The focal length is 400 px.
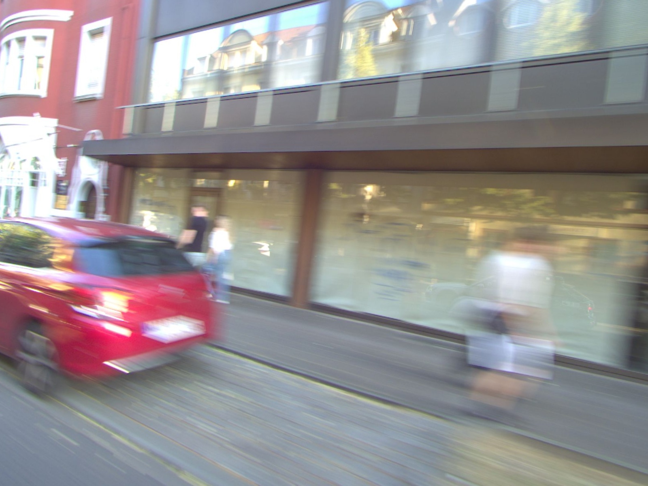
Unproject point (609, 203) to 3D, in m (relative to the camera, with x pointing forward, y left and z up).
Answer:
(5.88, -4.03, 0.53)

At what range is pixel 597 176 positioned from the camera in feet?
19.7

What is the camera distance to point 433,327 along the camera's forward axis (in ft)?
22.6

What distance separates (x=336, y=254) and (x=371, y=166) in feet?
5.75

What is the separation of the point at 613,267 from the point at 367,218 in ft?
12.4

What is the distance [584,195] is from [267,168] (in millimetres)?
5639

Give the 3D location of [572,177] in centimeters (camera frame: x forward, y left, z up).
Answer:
(609, -364, 92)

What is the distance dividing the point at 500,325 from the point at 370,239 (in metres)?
4.21

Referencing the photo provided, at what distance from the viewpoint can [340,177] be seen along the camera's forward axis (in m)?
7.88

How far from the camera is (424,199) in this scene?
708cm

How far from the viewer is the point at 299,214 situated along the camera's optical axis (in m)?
8.23

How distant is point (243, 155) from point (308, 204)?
160 centimetres

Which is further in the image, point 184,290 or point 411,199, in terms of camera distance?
point 411,199

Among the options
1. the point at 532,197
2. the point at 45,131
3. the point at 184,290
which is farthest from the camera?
the point at 45,131

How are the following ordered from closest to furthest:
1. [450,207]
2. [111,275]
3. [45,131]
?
[111,275] → [450,207] → [45,131]

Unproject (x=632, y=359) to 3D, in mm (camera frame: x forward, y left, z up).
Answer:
(6891, -5124, -1876)

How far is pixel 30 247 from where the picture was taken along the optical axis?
3682 mm

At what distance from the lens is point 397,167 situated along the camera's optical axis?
7.14 metres

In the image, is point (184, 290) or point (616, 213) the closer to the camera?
point (184, 290)

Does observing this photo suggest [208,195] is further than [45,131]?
No

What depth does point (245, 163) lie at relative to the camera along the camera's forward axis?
832 cm

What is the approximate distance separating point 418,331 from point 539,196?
2781 millimetres

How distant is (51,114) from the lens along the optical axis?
1296 centimetres
